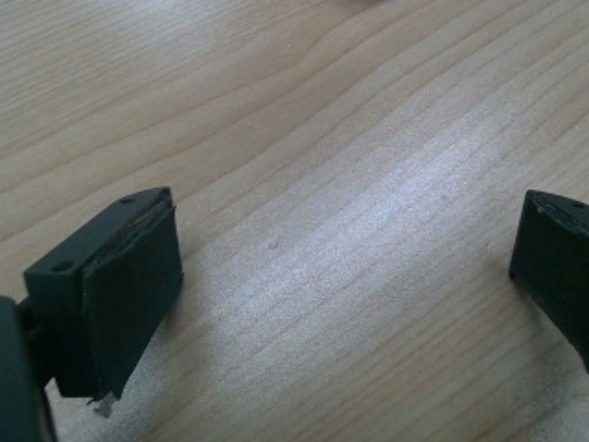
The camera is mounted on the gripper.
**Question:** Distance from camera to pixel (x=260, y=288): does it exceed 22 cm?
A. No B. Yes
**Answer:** A

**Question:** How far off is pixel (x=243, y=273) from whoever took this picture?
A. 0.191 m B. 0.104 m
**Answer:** B

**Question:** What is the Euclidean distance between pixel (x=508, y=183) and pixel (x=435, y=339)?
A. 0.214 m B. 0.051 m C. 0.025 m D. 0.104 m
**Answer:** B

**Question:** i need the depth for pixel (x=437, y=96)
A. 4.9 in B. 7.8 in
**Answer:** A

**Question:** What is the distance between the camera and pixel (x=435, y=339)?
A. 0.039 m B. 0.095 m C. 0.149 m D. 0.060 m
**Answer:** B

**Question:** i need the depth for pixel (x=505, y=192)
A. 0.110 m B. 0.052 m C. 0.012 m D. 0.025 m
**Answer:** A

